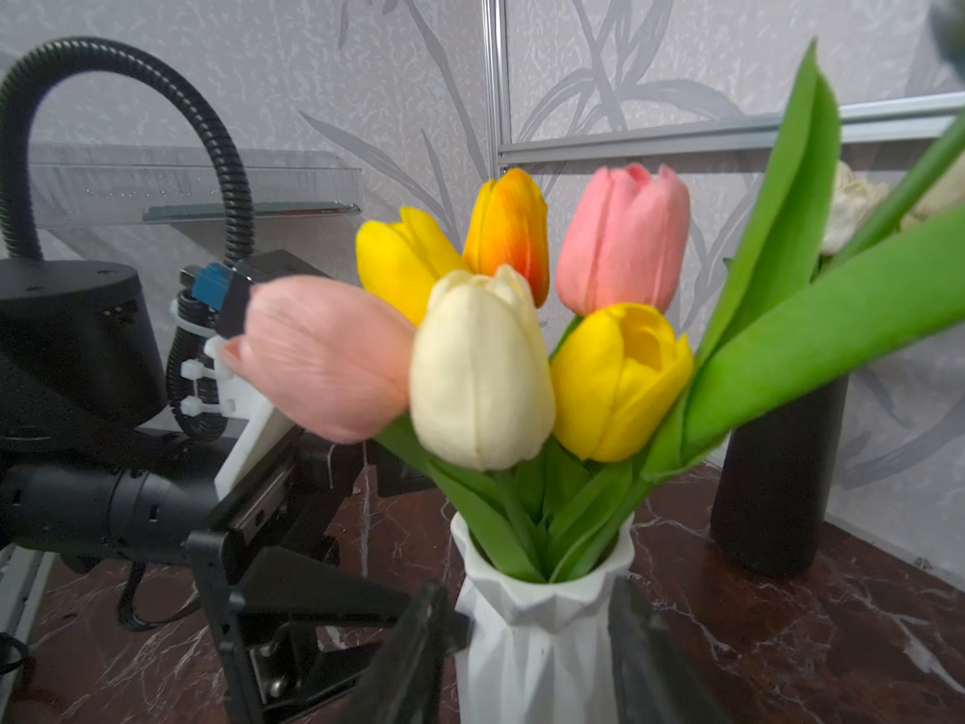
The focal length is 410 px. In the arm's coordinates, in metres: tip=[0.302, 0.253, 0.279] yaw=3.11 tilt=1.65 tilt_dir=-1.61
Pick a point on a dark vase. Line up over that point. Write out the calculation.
Dark vase: pixel (769, 506)
Where the gripper would land: below the image
Error right in the image ≈ 0.227 m
Error up in the image ≈ 0.232 m
Image right, in the arm's axes = (cos(yaw), sin(yaw)) = (cos(3.11), sin(3.11)) = (-1.000, 0.032)
Image up, in the arm's axes = (-sin(yaw), cos(yaw)) = (-0.032, -1.000)
Move = error right × image right + error up × image up = 0.227 × (-1.000, 0.032) + 0.232 × (-0.032, -1.000) = (-0.234, -0.225) m
Target = tip + move = (0.302, 0.253) + (-0.234, -0.225) = (0.068, 0.028) m
Length of the move = √((-0.234)² + (-0.225)²) = 0.325 m
Lined up before the move (within 0.02 m)? 0.325 ≥ 0.02, so no
